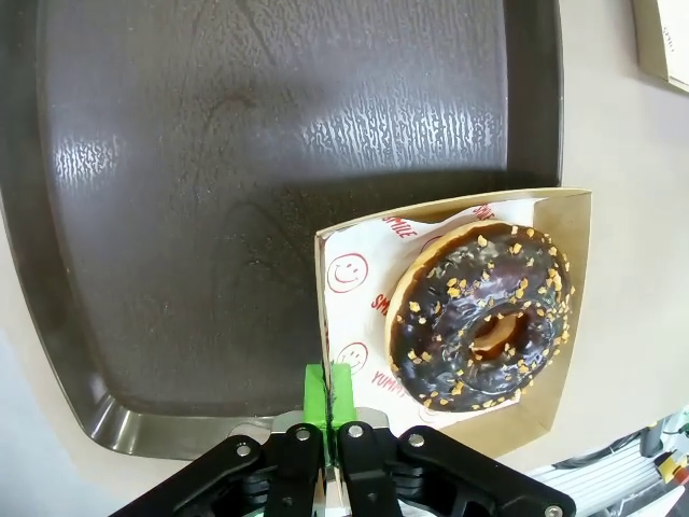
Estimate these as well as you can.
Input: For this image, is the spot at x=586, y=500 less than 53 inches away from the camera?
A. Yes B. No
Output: A
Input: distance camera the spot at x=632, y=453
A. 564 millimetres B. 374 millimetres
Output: A
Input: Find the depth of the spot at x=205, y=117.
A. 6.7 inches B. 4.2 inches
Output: A
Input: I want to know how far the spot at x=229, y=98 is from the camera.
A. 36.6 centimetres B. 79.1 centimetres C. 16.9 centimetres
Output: C
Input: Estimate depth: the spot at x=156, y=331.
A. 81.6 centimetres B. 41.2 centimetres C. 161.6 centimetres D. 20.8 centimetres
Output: D
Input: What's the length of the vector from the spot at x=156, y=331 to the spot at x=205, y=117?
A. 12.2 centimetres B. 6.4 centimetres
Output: A
